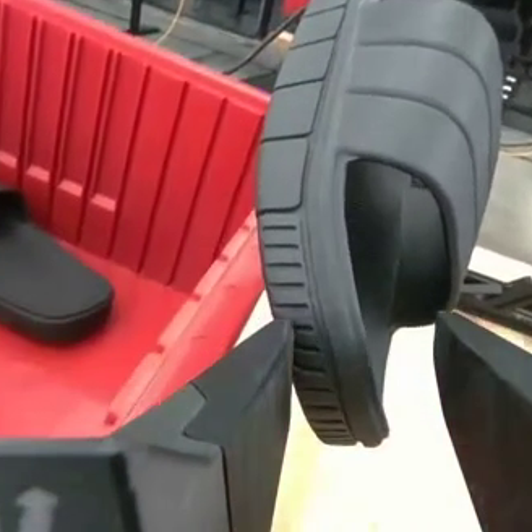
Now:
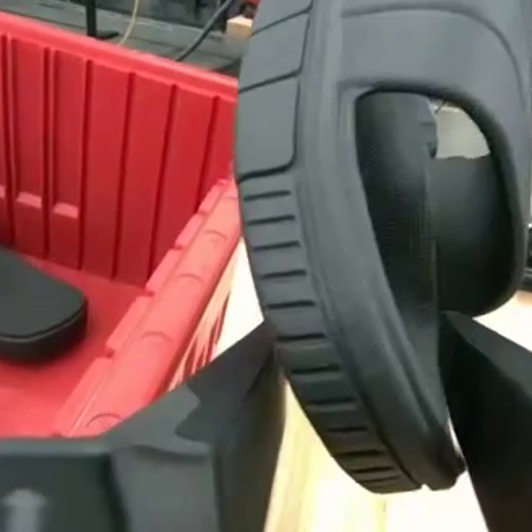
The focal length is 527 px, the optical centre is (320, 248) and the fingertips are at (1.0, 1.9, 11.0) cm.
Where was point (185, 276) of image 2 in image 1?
[231, 286]
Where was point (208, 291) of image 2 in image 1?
[251, 301]
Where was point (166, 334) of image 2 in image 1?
[212, 337]
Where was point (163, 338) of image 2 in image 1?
[209, 340]
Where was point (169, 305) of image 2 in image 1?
[215, 311]
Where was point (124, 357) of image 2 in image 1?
[173, 356]
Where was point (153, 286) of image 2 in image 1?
[201, 291]
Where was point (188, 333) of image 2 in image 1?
[232, 338]
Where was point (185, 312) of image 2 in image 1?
[230, 319]
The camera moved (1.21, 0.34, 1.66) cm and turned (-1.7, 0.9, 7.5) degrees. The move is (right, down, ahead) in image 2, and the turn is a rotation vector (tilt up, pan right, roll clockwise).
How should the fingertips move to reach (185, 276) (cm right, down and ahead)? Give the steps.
Same point in image 1: (231, 286)
Lens distortion: small
Without the rotation = (231, 286) rotated by (1.7, -0.9, -7.5) degrees = (227, 282)
Parallax in x = 227 − 185 = 42 px
Pixels from centre = 227 − 320 = -93 px
Depth = (focal length × move right − pixels from centre × move ahead) ÷ parallax = (527 × 1.21 − (-93) × 1.66) ÷ 42 = (637.67 − (-154.38)) ÷ 42 = 792.05 ÷ 42 = 18.9 cm
Right of the camera = (x − centre x) × depth ÷ focal length = (185 − 320) × 18.9 ÷ 527 = -4.8 cm
Down from the camera = (y − centre y) × depth ÷ focal length = (276 − 248) × 18.9 ÷ 527 = 1.0 cm
Offset = (right, down, depth) − fingertips = (-4.8, 1.0, 18.9) − (1.0, 1.9, 11.0) = (-5.8, -0.9, 7.9) cm
Between the fingers? no
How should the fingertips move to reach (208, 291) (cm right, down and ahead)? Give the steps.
Same point in image 1: (251, 301)
Lens distortion: small
Without the rotation = (251, 301) rotated by (1.7, -0.9, -7.5) degrees = (249, 294)
Parallax in x = 249 − 208 = 41 px
Pixels from centre = 249 − 320 = -71 px
Depth = (focal length × move right − pixels from centre × move ahead) ÷ parallax = (527 × 1.21 − (-71) × 1.66) ÷ 41 = (637.67 − (-117.86)) ÷ 41 = 755.53 ÷ 41 = 18.4 cm
Right of the camera = (x − centre x) × depth ÷ focal length = (208 − 320) × 18.4 ÷ 527 = -3.9 cm
Down from the camera = (y − centre y) × depth ÷ focal length = (291 − 248) × 18.4 ÷ 527 = 1.5 cm
Offset = (right, down, depth) − fingertips = (-3.9, 1.5, 18.4) − (1.0, 1.9, 11.0) = (-4.9, -0.4, 7.4) cm
Between the fingers? no
